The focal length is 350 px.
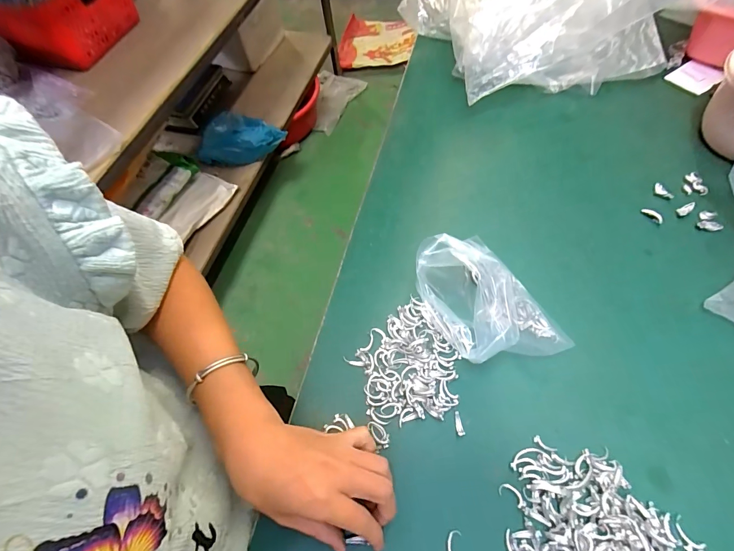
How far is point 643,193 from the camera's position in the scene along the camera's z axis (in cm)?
41.2

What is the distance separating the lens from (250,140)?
1.12m

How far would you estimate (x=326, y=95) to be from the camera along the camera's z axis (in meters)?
1.59

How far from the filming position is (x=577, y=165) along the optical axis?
1.439ft

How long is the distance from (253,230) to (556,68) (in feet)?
3.55

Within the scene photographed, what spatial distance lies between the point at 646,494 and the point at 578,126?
1.377ft

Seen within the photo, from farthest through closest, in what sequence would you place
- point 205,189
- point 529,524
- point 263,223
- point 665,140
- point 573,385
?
1. point 263,223
2. point 205,189
3. point 665,140
4. point 573,385
5. point 529,524

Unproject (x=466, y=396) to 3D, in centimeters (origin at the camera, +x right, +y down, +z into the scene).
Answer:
(9.1, 11.0, 32.2)

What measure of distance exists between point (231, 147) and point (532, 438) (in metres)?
1.16

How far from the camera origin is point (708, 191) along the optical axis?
1.346 ft

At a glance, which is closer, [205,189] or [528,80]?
[528,80]

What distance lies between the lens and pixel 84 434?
0.16 meters

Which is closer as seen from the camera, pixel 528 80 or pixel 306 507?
pixel 306 507

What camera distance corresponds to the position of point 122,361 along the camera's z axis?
0.20 meters

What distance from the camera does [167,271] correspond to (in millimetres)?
312

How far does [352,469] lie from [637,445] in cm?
24.1

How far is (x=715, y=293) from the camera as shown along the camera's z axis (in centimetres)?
34.0

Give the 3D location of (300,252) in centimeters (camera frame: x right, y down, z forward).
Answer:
(-24.9, -8.5, 130.6)

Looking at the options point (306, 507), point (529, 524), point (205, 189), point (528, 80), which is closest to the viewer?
point (306, 507)

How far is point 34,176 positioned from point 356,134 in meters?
1.42

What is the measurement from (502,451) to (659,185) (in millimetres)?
360

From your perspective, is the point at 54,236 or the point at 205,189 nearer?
the point at 54,236

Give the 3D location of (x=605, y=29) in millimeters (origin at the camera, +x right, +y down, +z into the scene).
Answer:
(290, -299, 428)
